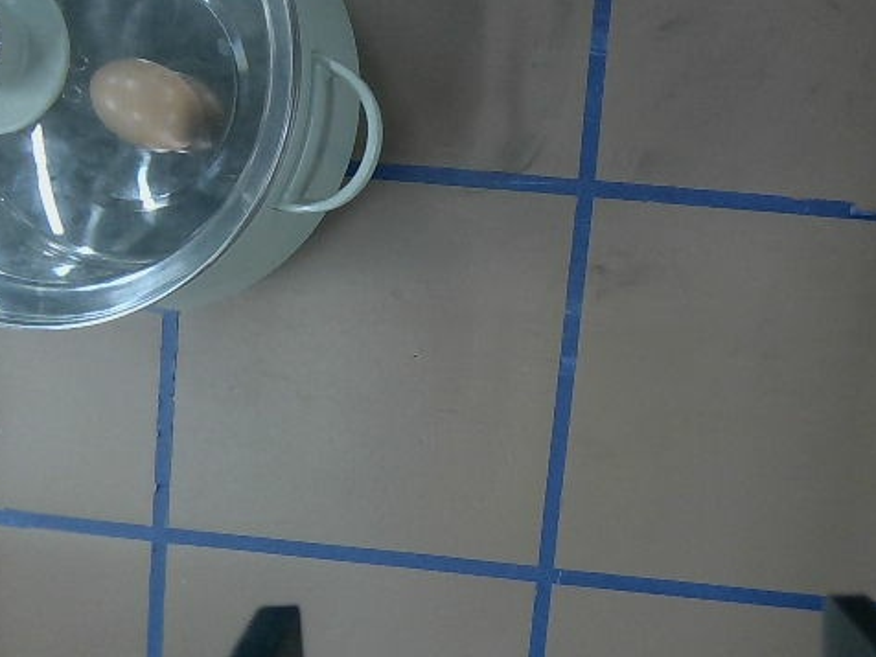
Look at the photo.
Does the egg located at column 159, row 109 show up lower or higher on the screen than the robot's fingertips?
higher
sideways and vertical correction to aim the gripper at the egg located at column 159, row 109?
left by 17.6 cm and up by 12.9 cm
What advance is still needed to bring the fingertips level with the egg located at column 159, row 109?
27.1 cm
